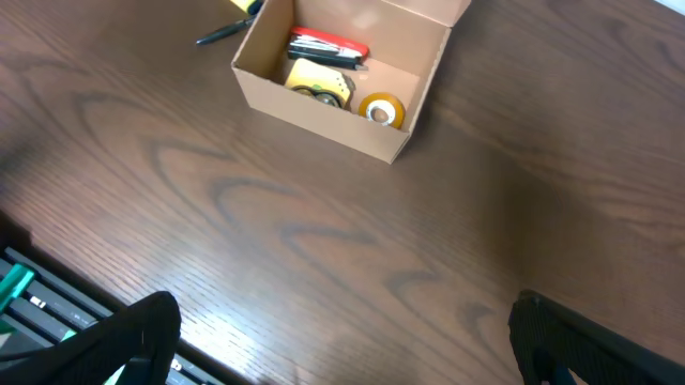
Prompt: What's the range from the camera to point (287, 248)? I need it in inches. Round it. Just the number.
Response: 16

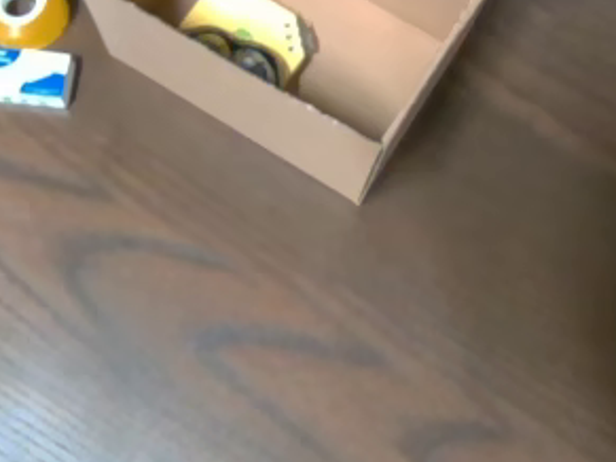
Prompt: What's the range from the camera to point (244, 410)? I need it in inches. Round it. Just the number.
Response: 16

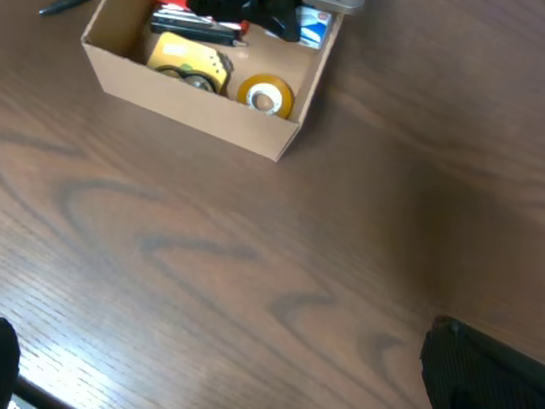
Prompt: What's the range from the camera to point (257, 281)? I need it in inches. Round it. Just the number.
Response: 16

